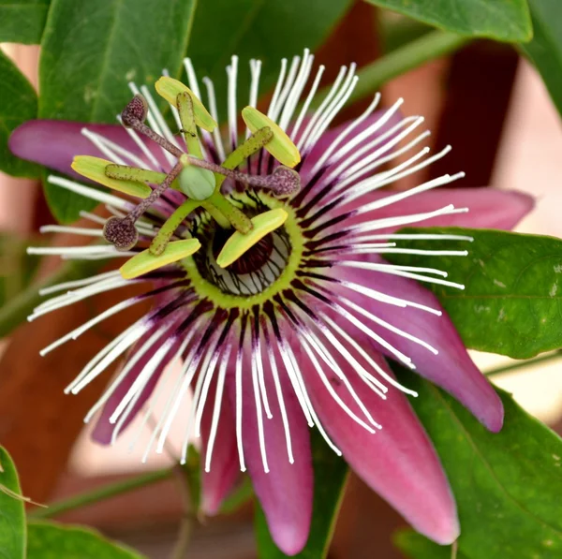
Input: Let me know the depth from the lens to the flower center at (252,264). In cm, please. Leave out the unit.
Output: 21.0
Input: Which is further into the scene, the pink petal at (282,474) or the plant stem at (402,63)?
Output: plant stem
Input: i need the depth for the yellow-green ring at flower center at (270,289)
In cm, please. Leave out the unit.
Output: 21.2
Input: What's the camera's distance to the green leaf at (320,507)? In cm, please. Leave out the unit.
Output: 21.6
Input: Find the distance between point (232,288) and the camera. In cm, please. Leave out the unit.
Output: 21.1
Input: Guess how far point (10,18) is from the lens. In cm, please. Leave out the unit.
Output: 20.0
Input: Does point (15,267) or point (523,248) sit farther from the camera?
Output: point (15,267)
